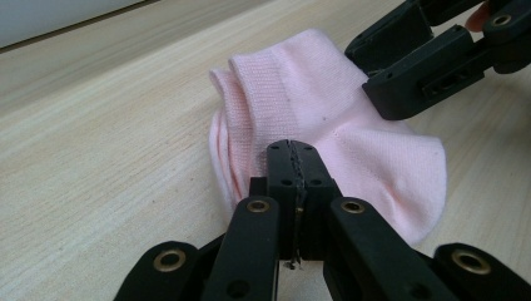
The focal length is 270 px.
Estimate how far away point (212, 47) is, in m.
0.167
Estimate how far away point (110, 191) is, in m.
0.112
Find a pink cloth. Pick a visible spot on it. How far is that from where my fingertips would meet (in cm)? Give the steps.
Where the fingertips would meet: pixel (288, 168), depth: about 11.4 cm
Pink cloth: pixel (289, 90), depth: about 10.9 cm
Forward = object depth - fingertip depth = 10.9 - 11.4 = -0.5 cm
Right of the fingertips: about 0.0 cm
Down from the fingertips: about -3.1 cm
Distance = sqrt(forward^2 + right^2 + down^2) = sqrt((-0.5)^2 + 0.0^2 + (-3.1)^2) = 3.1 cm
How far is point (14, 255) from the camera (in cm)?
9.5
